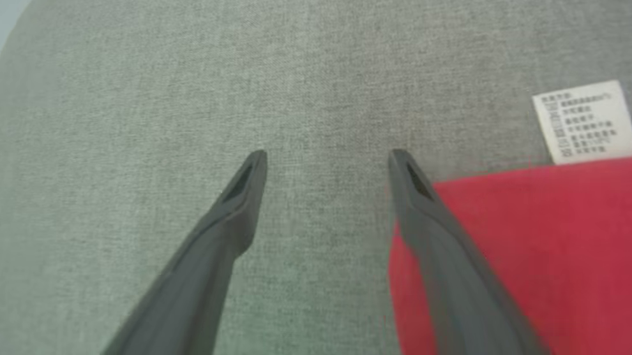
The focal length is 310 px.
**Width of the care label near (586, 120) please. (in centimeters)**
2.7 cm.

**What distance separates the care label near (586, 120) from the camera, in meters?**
0.097 m.

